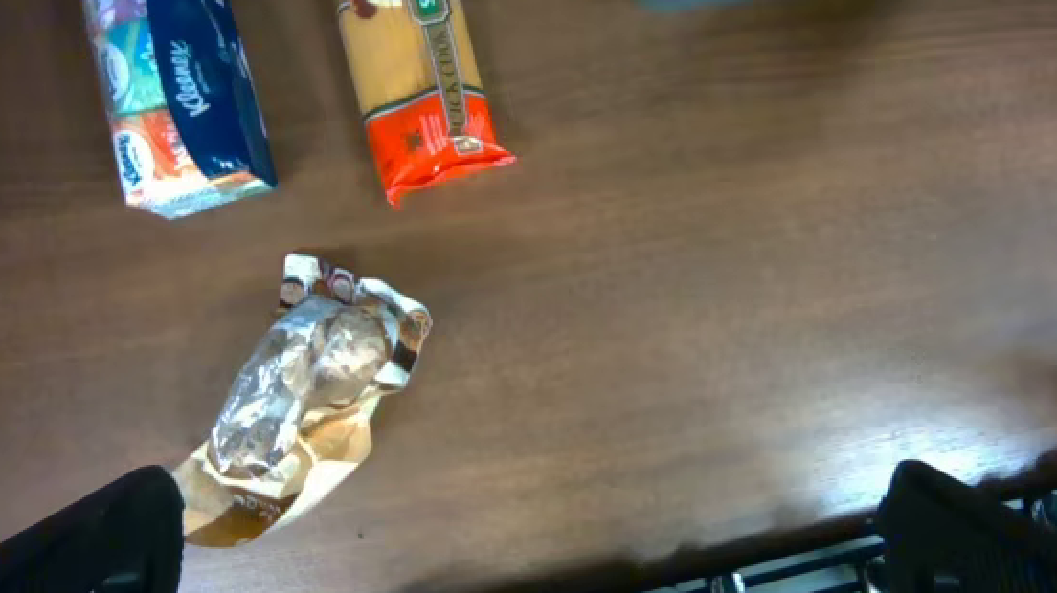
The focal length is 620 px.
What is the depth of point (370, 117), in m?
0.40
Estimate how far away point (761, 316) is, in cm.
44.1
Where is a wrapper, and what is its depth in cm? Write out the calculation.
Position in the image: (336, 354)
Edge pixels: (228, 547), (367, 280)
Apparent span = sqrt((367 - 228)^2 + (547 - 280)^2) = 301 px
Actual span: about 18.0 cm
Depth = focal length * actual span / apparent span = 620 * 18.0 / 301 = 37.1 cm
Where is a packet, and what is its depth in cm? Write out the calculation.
Position in the image: (192, 155)
Edge pixels: (102, 81), (242, 49)
Apparent span = sqrt((242 - 102)^2 + (81 - 49)^2) = 144 px
Actual span: about 8.2 cm
Depth = focal length * actual span / apparent span = 620 * 8.2 / 144 = 35.3 cm
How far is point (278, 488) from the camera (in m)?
0.36
